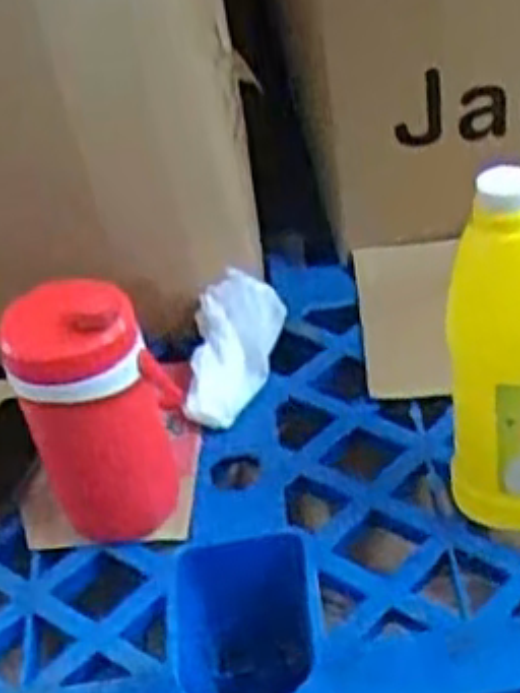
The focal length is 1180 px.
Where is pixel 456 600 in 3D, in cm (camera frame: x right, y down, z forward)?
(16.2, 21.0, 95.3)

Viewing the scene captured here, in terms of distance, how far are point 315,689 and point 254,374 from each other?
390 millimetres

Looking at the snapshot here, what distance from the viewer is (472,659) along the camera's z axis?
87.9 cm

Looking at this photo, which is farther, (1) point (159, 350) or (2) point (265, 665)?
(1) point (159, 350)

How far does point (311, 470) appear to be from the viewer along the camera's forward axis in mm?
1095

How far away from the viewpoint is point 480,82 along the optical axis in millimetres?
1163

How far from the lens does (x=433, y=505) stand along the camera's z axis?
1049 millimetres

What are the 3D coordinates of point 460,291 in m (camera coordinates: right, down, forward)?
(0.151, -0.041, 0.893)

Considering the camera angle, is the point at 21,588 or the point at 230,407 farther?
the point at 230,407

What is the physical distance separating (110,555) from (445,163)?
0.54 m

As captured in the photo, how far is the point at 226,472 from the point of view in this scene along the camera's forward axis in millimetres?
1123

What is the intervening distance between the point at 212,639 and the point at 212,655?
0.058 feet

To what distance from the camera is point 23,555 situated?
42.67 inches

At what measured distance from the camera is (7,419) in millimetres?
1145

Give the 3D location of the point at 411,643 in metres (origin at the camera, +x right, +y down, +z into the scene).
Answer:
(0.118, 0.234, 0.907)

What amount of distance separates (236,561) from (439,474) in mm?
200

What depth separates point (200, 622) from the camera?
1036 millimetres

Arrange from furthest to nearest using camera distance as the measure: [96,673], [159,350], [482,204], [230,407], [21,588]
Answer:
[159,350], [230,407], [21,588], [96,673], [482,204]

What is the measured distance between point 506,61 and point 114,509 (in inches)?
22.86

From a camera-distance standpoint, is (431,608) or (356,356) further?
(356,356)

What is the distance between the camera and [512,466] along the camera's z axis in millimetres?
927

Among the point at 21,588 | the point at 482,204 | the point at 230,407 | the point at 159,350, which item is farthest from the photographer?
the point at 159,350

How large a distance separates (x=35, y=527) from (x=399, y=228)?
0.49 metres
